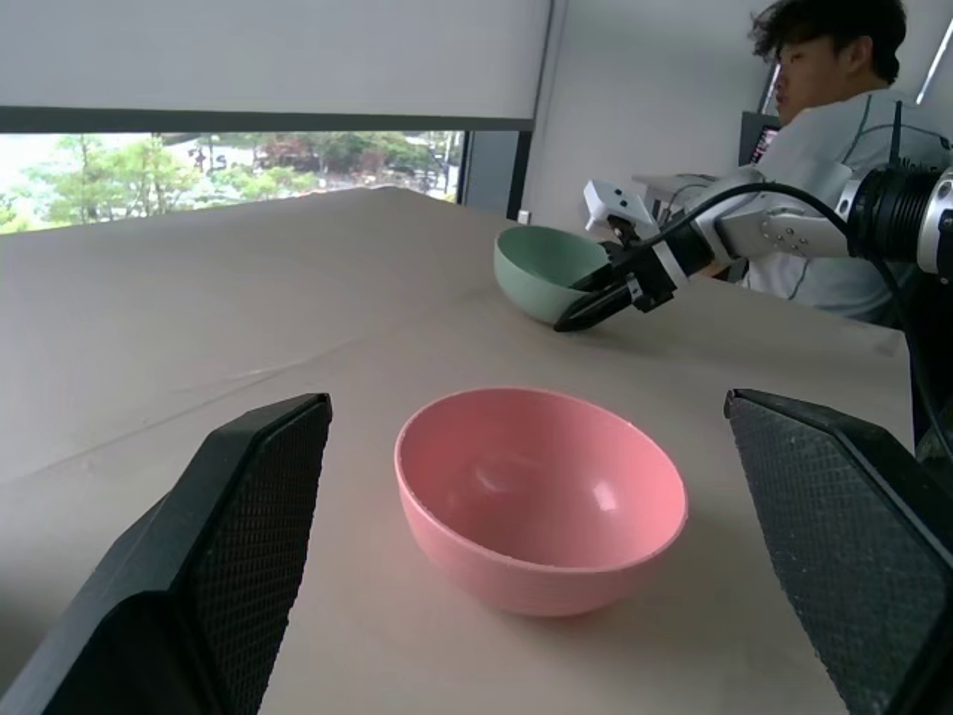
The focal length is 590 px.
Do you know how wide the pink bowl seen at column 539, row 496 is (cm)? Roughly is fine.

It measures about 13 cm.

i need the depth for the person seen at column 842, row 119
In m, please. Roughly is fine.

0.93 m.

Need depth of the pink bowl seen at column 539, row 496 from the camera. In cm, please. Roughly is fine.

Roughly 32 cm from the viewpoint.

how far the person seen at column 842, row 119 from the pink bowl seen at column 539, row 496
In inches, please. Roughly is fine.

Around 37 in, point to point.

